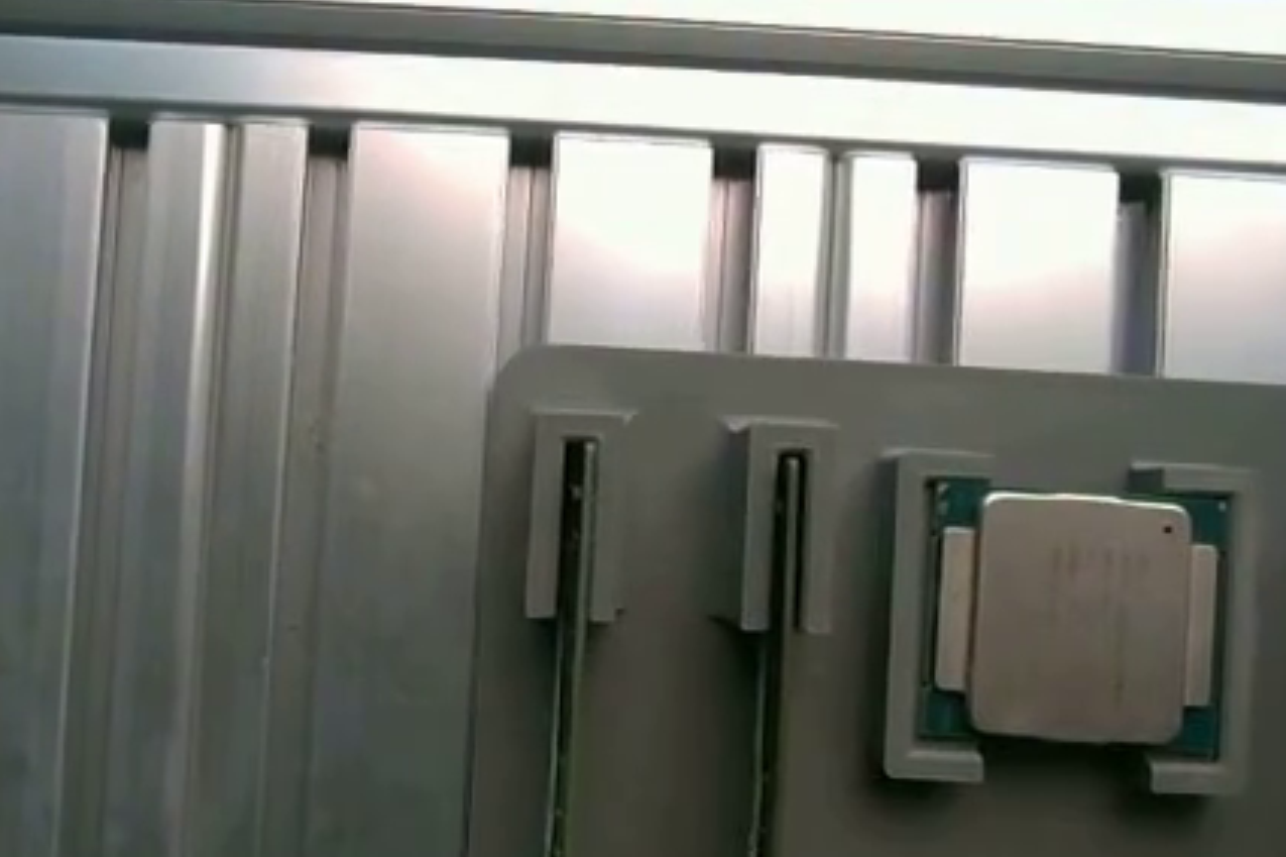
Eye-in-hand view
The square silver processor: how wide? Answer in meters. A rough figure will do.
0.04 m
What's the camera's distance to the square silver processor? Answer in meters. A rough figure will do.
0.21 m
